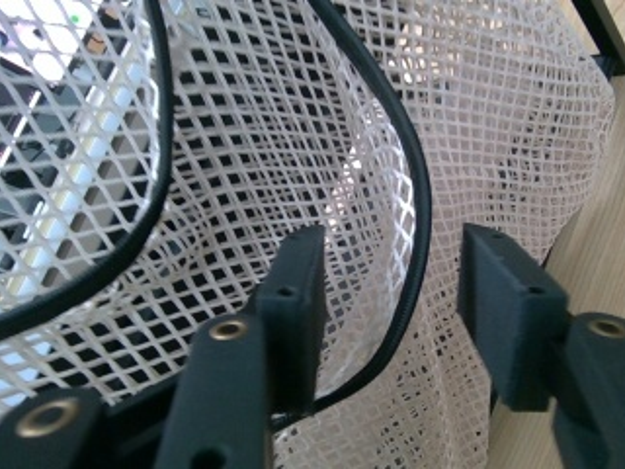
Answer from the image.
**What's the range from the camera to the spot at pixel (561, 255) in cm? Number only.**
24.3

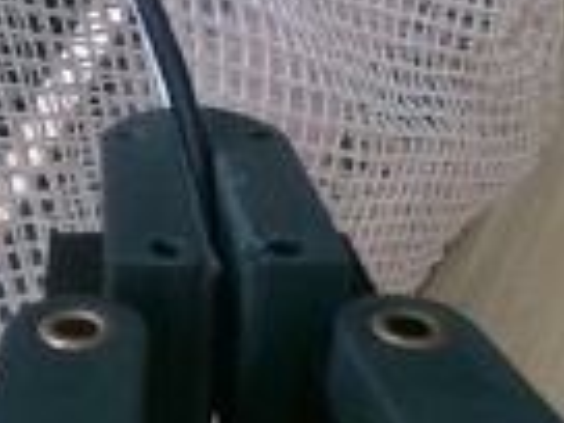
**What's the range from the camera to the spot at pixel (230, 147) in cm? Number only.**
11.0

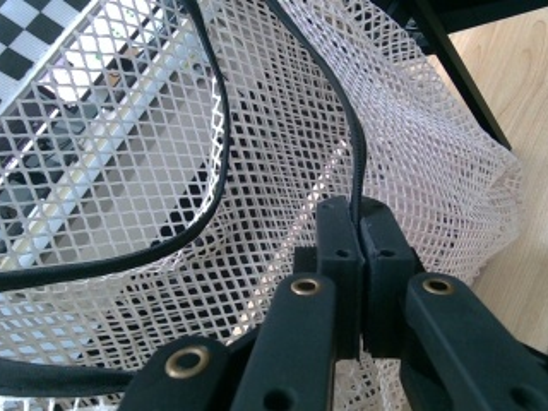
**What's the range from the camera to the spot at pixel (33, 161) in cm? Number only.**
14.0

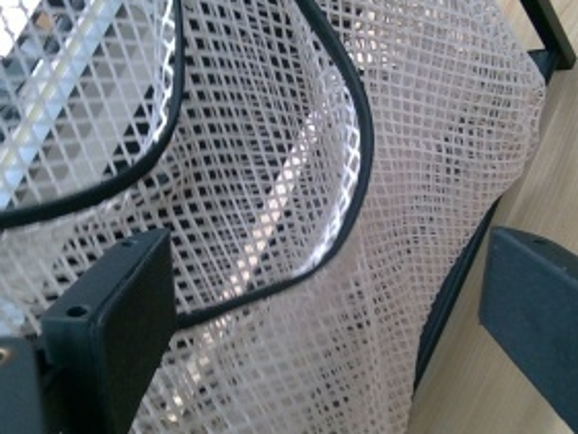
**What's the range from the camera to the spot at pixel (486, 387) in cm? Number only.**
25.4

